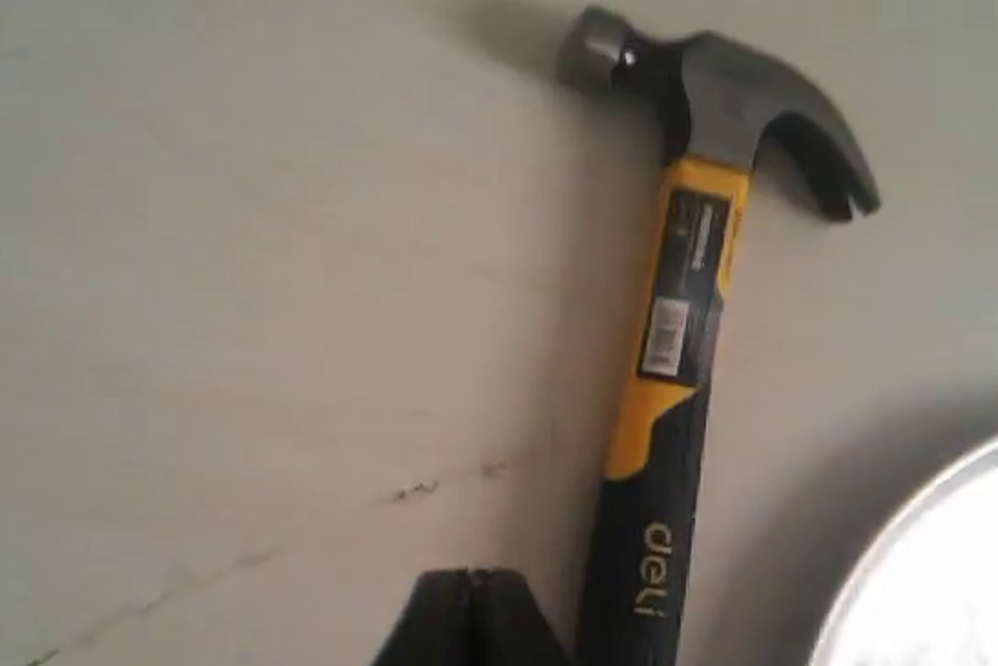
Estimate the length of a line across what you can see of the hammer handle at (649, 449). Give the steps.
Actual span ≈ 2.6 cm
Endpoints: (611, 444), (699, 457)
Span in the image = √((699 - 611)² + (457 - 444)²) = 89 px
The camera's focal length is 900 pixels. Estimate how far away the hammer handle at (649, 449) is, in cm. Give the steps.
Depth = focal length · actual span / span in the image = 900 · 2.6 / 89 = 26.3 cm
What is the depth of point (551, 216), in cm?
28.1
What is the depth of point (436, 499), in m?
0.27
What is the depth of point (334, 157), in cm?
26.8
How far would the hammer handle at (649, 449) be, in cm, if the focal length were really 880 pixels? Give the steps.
Depth = focal length · actual span / span in the image = 880 · 2.6 / 89 = 25.7 cm
